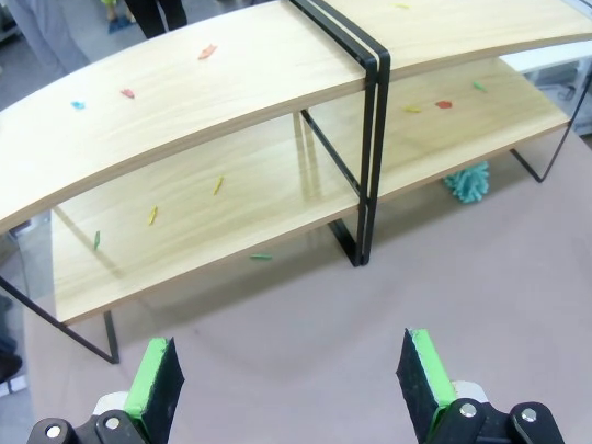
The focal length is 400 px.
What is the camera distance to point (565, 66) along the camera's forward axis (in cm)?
135.0

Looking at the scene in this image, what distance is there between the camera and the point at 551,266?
1.873 ft

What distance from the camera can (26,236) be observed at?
1.561m

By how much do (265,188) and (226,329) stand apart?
21.9cm

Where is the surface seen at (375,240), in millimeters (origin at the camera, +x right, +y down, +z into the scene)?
(127, 29, 626)

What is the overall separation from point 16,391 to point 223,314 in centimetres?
139.2

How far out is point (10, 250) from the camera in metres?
1.518

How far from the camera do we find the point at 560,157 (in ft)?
2.283

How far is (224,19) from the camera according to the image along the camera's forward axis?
41.6 centimetres

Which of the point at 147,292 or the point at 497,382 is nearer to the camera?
the point at 147,292

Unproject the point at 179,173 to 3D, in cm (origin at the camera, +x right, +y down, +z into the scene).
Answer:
(-16.1, -6.8, 53.3)

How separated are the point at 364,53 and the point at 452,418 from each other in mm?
305

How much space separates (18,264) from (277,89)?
170.8 cm

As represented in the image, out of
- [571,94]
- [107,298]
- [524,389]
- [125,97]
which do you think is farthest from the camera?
[571,94]

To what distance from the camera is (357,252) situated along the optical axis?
1.873 feet

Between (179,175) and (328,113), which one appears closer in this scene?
(179,175)

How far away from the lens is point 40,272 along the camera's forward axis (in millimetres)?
1449

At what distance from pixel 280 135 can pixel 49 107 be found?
1.024 feet

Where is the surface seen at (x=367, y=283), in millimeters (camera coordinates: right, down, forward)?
(108, 92, 588)

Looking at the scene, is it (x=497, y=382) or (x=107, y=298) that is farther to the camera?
(x=497, y=382)

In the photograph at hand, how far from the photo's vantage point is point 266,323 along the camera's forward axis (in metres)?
0.564

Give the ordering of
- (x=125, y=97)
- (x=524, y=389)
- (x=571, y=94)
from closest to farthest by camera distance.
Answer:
(x=125, y=97) → (x=524, y=389) → (x=571, y=94)

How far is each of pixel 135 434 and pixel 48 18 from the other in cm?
262.2
